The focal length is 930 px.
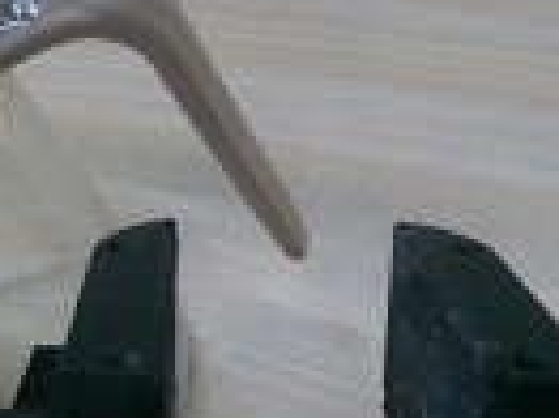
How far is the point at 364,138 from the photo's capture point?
20.9cm

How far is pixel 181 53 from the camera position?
12.7 centimetres

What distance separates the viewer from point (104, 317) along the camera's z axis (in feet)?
0.27

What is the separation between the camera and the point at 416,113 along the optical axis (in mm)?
209

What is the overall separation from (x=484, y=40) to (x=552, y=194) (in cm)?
4.7

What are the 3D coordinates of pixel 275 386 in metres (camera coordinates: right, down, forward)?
(-0.001, 0.034, 0.178)

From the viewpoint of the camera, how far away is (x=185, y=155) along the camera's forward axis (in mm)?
224

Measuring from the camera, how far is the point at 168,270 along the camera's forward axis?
93 mm

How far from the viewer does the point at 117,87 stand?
248 mm

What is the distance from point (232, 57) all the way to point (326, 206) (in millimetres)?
60

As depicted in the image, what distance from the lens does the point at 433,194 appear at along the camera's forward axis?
19.4 cm

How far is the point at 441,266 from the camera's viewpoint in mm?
94

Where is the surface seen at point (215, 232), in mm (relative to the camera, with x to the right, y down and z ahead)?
(-15, 5, 206)

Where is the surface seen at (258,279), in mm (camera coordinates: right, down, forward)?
(-5, 15, 195)
